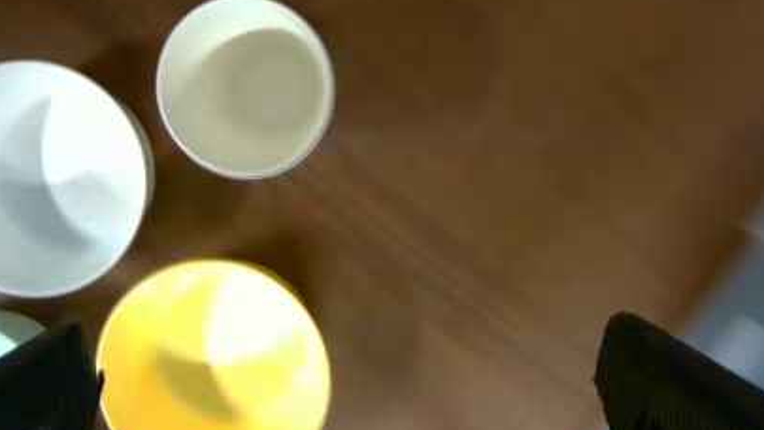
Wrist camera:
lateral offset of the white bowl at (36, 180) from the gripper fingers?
That's 186 mm to the left.
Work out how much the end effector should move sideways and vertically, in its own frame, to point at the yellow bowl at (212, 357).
The gripper should go 82 mm to the left and 201 mm down.
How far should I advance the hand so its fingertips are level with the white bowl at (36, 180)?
238 mm ahead.
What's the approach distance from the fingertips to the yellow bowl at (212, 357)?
191 mm in the pointing direction.
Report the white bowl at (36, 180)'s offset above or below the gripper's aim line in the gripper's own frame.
The TCP, moving up or down in the gripper frame to center on the white bowl at (36, 180), needs to go 109 mm down.
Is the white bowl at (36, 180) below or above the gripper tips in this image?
In the image, the white bowl at (36, 180) is above the gripper tips.
